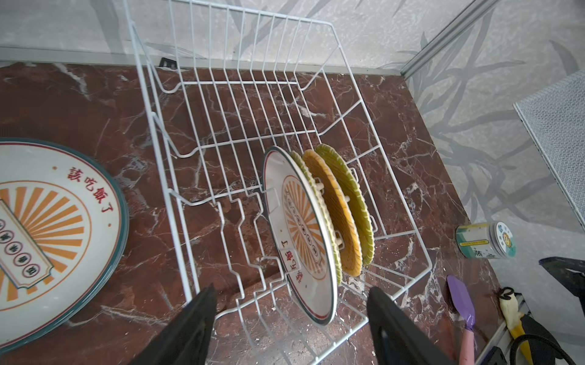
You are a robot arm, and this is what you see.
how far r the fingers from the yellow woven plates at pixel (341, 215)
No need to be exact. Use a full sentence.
Distance from the claw tips to the yellow woven plates at pixel (341, 215) is estimated at 14 centimetres.
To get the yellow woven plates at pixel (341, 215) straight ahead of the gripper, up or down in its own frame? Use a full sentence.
For pointing at the yellow woven plates at pixel (341, 215), the required vertical shift in the gripper's frame is down.
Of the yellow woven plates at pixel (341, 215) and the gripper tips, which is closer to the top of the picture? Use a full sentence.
The yellow woven plates at pixel (341, 215) is nearer the top of the picture than the gripper tips.
